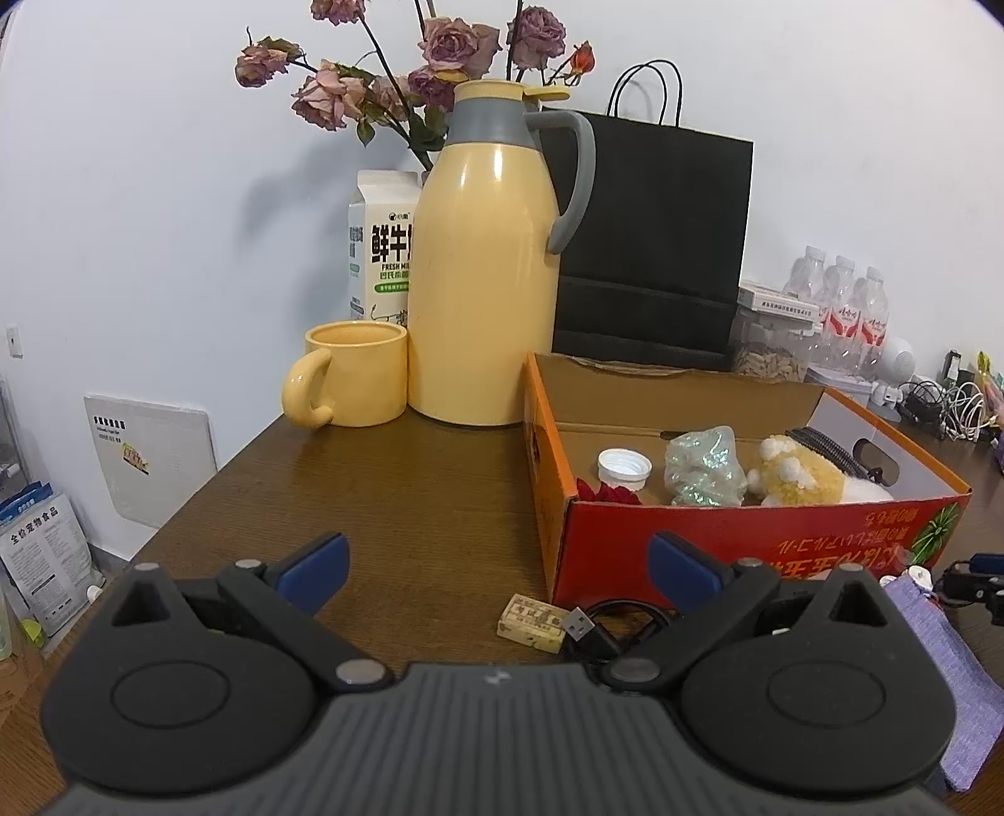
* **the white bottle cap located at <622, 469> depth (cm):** 33.5
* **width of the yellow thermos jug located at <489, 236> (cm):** 13.0
